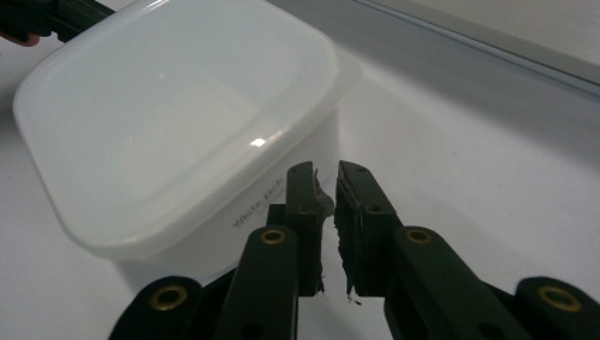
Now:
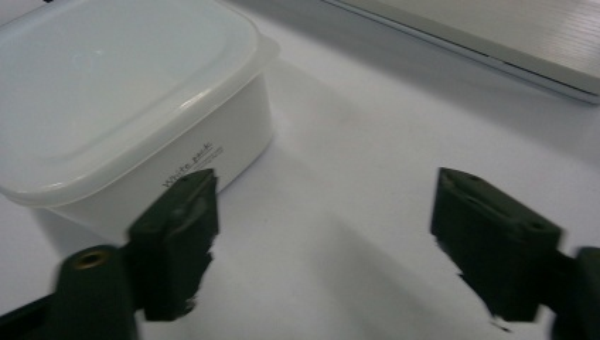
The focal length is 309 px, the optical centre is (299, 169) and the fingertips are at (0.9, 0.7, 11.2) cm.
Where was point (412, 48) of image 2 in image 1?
[495, 71]
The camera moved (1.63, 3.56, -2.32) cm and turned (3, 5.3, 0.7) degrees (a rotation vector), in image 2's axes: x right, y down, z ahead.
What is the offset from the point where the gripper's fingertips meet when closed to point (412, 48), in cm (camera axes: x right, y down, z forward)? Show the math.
In image 1: (495, 71)
Lens distortion: small
With the camera's turn undone = (495, 71) rotated by (-3, -5.3, -0.7) degrees = (454, 91)
Shift in y = 91 − 48 = 43 px
Pixels from centre = 91 − 169 = -78 px
Depth = (focal length × move down − pixels from centre × move ahead) ÷ shift = (309 × 3.56 − (-78) × (-2.32)) ÷ 43 = (1100.04 − 180.96) ÷ 43 = 919.08 ÷ 43 = 21.4 cm
Right of the camera = (x − centre x) × depth ÷ focal length = (412 − 299) × 21.4 ÷ 309 = 7.8 cm
Down from the camera = (y − centre y) × depth ÷ focal length = (48 − 169) × 21.4 ÷ 309 = -8.4 cm
Offset = (right, down, depth) − fingertips = (7.8, -8.4, 21.4) − (0.9, 0.7, 11.2) = (6.9, -9.1, 10.2) cm
Between the fingers? no
